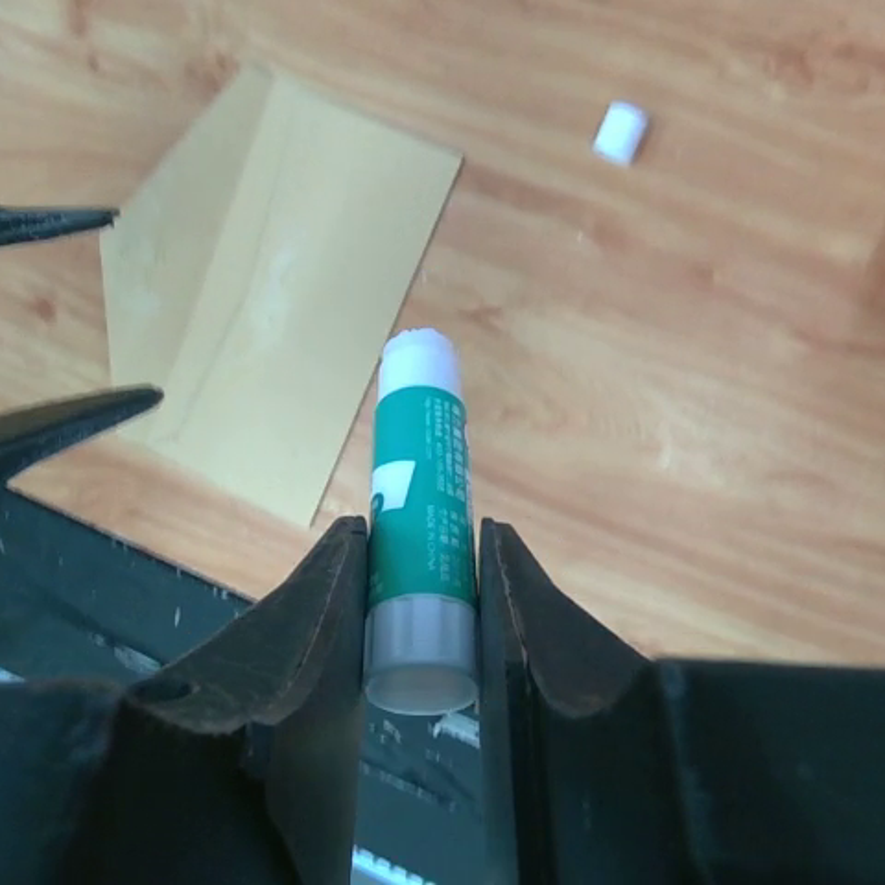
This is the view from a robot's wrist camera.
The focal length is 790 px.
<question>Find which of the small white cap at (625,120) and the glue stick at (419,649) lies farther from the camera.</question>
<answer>The farther one is the small white cap.</answer>
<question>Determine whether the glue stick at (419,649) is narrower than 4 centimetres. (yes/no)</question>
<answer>Yes</answer>
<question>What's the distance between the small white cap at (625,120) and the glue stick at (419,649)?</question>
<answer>My estimate is 32.5 centimetres.</answer>
